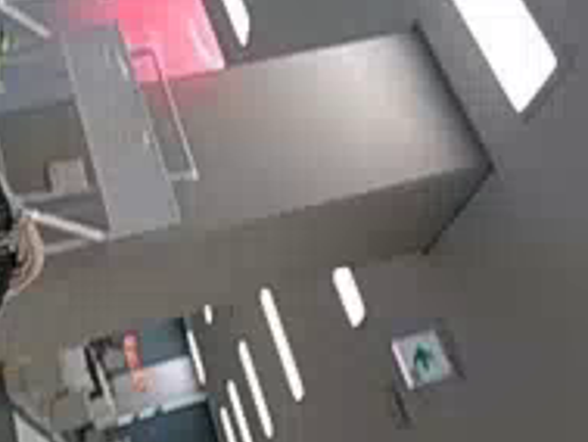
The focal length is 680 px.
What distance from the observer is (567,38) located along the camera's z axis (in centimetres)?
213.2

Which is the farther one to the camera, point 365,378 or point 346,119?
point 365,378

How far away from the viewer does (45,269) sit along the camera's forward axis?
2.224 metres

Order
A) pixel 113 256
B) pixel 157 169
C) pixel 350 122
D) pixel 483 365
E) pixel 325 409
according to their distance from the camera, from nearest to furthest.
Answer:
1. pixel 157 169
2. pixel 113 256
3. pixel 350 122
4. pixel 483 365
5. pixel 325 409

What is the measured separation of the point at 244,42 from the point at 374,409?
10.229 ft

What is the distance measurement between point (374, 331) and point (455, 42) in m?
2.150

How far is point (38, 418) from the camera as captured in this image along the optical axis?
720.3 centimetres

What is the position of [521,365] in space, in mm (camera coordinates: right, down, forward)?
(913, 589, 2796)

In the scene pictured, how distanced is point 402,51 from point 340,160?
24.23 inches

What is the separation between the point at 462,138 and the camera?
266.7 centimetres

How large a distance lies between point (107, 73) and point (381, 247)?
1548 millimetres

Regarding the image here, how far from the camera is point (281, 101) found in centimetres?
263.9

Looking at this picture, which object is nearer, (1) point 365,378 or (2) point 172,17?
(2) point 172,17

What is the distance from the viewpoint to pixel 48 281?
224.9 centimetres

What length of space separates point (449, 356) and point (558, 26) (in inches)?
66.20

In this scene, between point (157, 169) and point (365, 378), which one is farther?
point (365, 378)

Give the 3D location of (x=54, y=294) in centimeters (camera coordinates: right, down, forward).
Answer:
(-85.9, 26.2, 234.7)

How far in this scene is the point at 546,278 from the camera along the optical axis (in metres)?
2.512

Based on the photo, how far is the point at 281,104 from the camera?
8.640 feet

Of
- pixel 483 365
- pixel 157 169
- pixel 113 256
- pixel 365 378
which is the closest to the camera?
pixel 157 169

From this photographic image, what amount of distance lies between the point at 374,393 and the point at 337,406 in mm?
998

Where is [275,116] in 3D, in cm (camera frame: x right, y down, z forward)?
(-7.8, -39.7, 260.1)

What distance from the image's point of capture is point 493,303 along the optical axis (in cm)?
288.7
